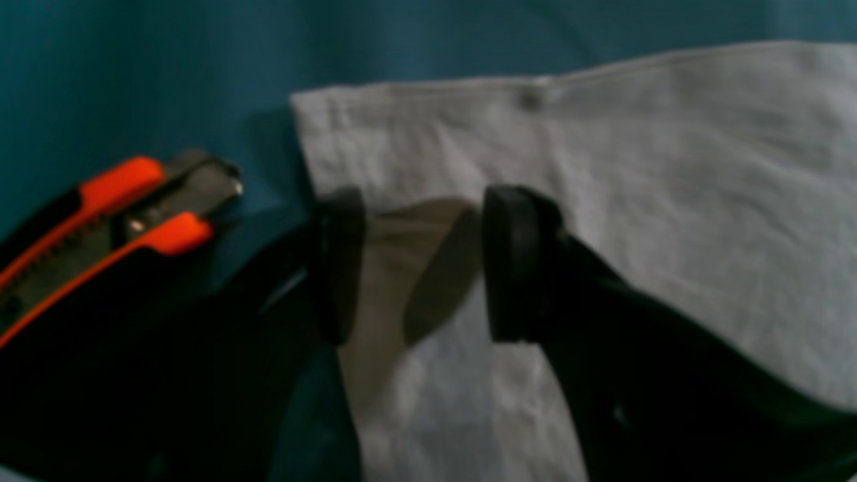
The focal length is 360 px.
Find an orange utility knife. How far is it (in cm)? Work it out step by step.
Location: (129, 219)
Endpoints: (78, 186), (126, 276)
Apparent size = sqrt((126 - 78)^2 + (276 - 186)^2) = 102 px
True size ≈ 3.1 cm
Depth = focal length * true size / apparent size = 360 * 3.1 / 102 = 10.9 cm
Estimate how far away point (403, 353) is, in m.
0.124
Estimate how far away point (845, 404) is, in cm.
13.4
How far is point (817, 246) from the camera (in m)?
0.130
